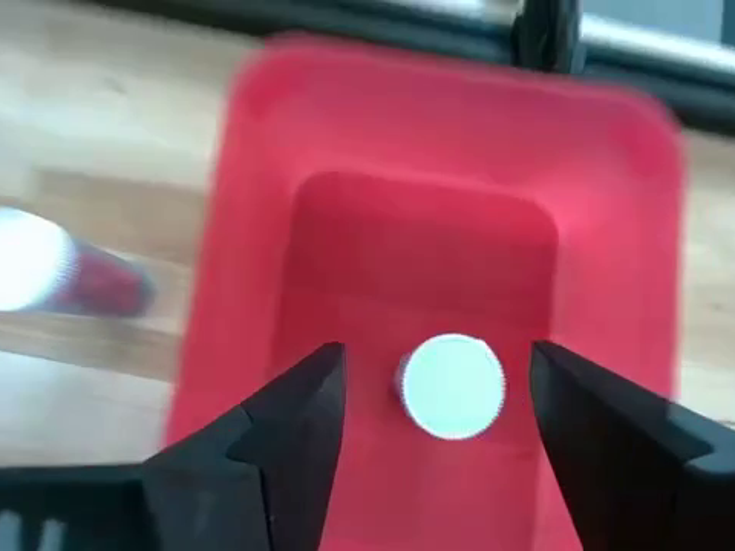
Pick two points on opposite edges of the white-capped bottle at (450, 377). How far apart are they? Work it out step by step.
Actual size ≈ 2.6 cm
Endpoints: (450, 334), (450, 440)
Size in the image = 440 - 334 = 106 px
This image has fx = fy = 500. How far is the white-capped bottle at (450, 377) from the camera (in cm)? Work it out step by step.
Depth = focal length · actual size / size in the image = 500 · 2.6 / 106 = 12.3 cm
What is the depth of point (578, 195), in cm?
20.0
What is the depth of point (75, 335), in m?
0.187
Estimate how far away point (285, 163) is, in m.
0.189
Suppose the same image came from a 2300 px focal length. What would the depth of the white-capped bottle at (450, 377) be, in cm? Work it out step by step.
Depth = focal length · actual size / size in the image = 2300 · 2.6 / 106 = 56.4 cm
